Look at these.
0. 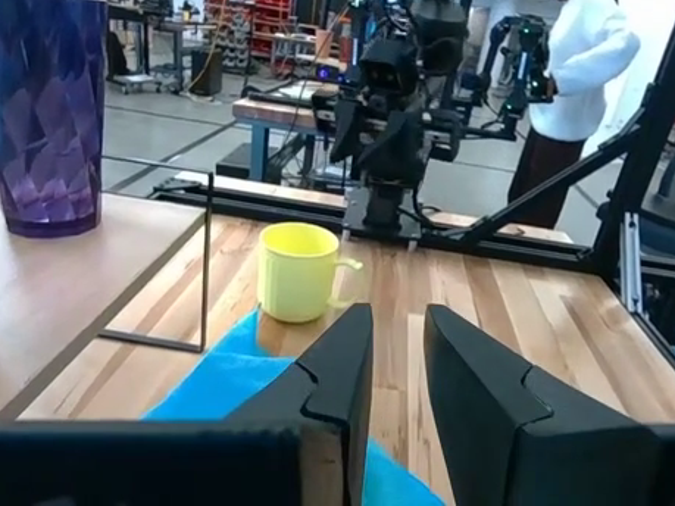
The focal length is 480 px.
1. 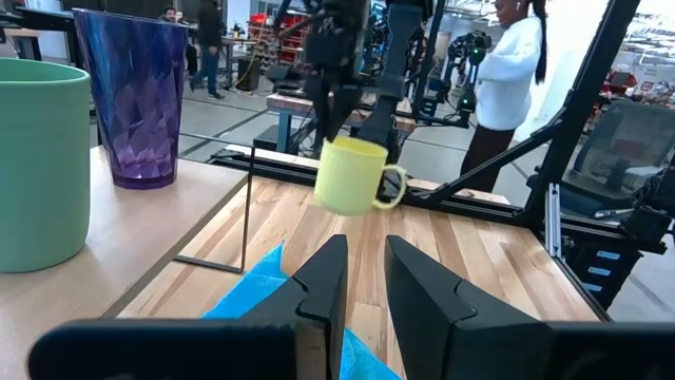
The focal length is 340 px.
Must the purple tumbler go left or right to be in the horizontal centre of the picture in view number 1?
right

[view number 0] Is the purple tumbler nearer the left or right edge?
left

